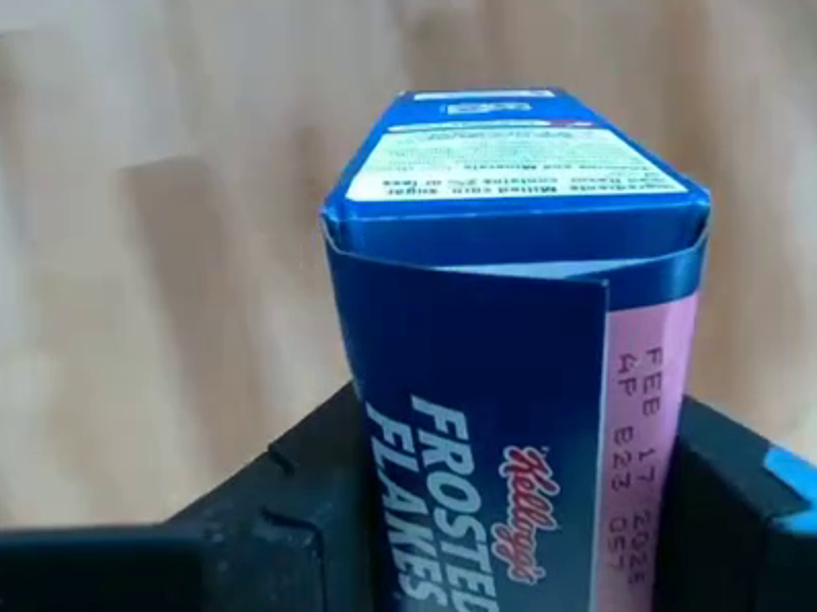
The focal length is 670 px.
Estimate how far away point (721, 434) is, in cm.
7.8
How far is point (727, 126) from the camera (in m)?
0.353
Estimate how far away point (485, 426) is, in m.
0.069
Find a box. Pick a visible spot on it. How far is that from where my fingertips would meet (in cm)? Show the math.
Where the fingertips would meet: at (505, 393), depth ≈ 10.9 cm
Box: at (516, 228), depth ≈ 6.2 cm
Forward = object depth − fingertip depth = 6.2 − 10.9 = -4.7 cm
Right of the fingertips ≈ -0.4 cm
Down from the fingertips ≈ -2.3 cm
Distance = √(forward² + right² + down²) = √((-4.7)² + (-0.4)² + (-2.3)²) = 5.2 cm
